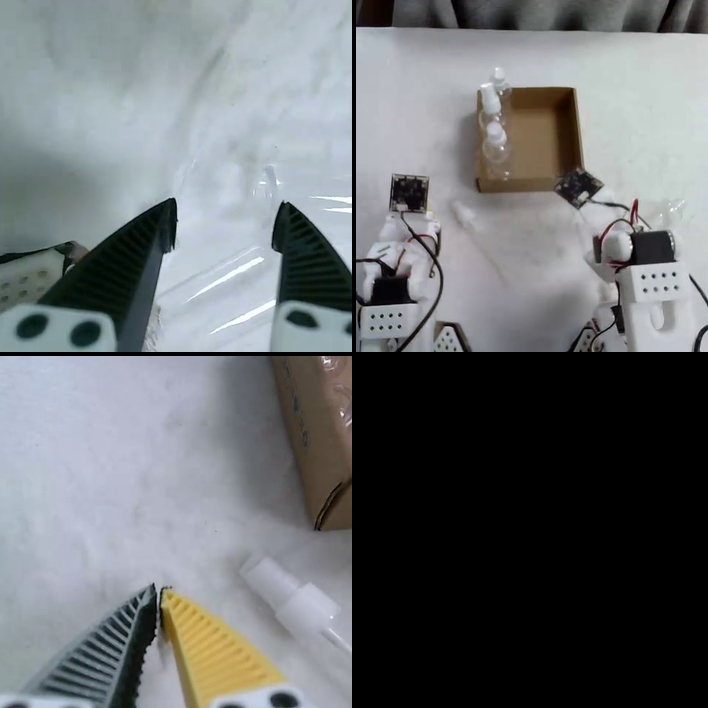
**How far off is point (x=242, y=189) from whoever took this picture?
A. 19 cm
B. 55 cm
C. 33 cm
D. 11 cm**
A. 19 cm

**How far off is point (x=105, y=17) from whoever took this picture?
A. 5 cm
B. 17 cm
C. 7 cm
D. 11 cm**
B. 17 cm

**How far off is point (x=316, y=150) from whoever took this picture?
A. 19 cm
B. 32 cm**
A. 19 cm

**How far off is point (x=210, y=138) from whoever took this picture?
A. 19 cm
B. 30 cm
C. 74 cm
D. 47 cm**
A. 19 cm

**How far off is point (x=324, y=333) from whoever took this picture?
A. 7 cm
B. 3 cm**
A. 7 cm

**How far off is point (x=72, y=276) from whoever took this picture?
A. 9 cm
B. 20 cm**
A. 9 cm

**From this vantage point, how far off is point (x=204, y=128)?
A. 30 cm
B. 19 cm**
B. 19 cm

